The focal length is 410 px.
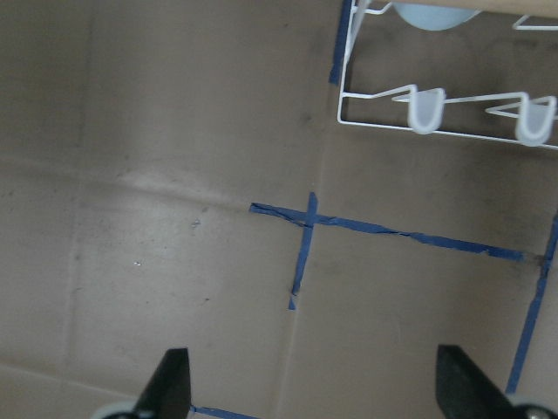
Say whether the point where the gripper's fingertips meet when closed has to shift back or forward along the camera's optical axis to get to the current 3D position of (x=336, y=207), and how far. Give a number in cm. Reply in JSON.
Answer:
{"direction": "forward", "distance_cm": 25.4}

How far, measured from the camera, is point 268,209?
421mm

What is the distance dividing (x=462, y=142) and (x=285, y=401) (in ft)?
1.086

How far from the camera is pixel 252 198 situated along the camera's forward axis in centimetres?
42.1

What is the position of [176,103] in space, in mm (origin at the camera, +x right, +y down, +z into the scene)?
(-106, -108, 414)

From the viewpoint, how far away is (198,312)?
0.443 metres

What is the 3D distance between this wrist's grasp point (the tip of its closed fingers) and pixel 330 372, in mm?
306

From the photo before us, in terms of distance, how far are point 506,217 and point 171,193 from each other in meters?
0.341

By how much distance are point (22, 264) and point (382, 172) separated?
407 millimetres

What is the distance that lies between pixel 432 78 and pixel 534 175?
0.136 metres

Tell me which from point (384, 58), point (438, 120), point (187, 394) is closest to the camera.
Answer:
point (187, 394)

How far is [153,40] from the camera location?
40.8 cm

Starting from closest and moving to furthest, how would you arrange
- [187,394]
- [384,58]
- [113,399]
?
[187,394], [384,58], [113,399]

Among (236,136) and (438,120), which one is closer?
(438,120)

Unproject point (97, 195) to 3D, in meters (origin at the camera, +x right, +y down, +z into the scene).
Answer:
(-0.197, -0.016, 0.435)

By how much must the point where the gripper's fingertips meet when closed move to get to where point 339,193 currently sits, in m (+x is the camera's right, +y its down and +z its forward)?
(0.048, -0.074, 0.252)

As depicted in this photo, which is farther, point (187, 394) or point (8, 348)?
point (8, 348)

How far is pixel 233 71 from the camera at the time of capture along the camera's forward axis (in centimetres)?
40.5

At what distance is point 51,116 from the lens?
16.85 inches

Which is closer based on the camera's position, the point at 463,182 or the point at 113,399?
the point at 463,182

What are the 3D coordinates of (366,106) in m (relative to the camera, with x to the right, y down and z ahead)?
(0.084, -0.100, 0.397)

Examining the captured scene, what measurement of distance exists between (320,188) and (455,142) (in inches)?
5.45

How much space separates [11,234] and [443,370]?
1.554 feet

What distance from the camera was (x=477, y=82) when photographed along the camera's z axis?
1.264 feet

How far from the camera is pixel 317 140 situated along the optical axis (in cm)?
40.7

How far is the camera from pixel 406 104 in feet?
1.290

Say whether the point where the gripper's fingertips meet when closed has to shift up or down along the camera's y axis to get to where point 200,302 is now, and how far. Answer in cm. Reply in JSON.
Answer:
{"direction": "down", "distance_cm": 4.3}
